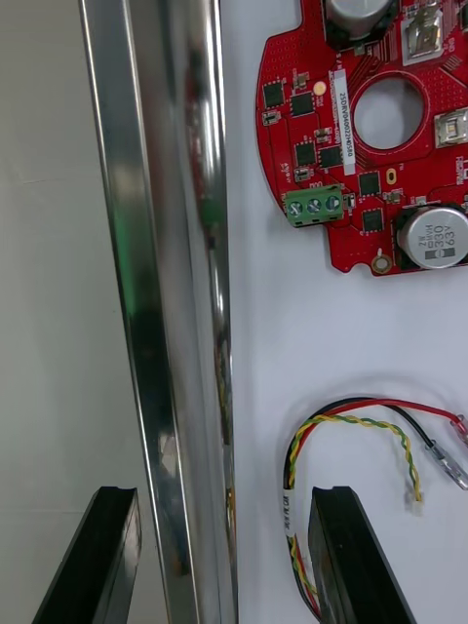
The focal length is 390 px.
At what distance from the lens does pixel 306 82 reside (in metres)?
0.11

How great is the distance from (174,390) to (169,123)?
71 millimetres

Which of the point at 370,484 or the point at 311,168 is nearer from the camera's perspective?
the point at 311,168

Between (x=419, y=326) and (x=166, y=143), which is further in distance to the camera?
(x=419, y=326)

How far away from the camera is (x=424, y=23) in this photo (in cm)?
9.8

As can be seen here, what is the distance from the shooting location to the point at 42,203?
128 mm

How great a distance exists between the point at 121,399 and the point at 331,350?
0.263 ft

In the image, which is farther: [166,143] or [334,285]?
[334,285]

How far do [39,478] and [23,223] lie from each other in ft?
0.34

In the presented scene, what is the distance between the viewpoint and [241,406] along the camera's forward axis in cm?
14.2

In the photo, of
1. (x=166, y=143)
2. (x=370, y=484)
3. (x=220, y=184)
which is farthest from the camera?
(x=370, y=484)

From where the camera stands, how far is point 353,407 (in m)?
0.14

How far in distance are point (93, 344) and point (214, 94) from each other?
0.303 feet

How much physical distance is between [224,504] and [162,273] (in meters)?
0.09

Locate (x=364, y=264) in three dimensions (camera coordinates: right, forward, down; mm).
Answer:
(45, 125, -15)

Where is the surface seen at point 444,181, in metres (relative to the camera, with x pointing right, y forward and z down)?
(0.061, 0.107, -0.036)

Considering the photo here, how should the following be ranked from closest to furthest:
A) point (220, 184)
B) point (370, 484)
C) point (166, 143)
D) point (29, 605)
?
point (166, 143) < point (220, 184) < point (370, 484) < point (29, 605)

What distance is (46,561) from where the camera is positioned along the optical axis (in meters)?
0.17

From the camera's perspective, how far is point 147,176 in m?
0.09

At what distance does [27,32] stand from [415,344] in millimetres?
157

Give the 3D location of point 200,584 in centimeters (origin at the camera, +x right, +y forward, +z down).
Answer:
(-0.9, 13.3, 9.5)

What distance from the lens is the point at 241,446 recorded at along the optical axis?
147 millimetres

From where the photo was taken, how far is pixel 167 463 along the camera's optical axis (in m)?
0.12
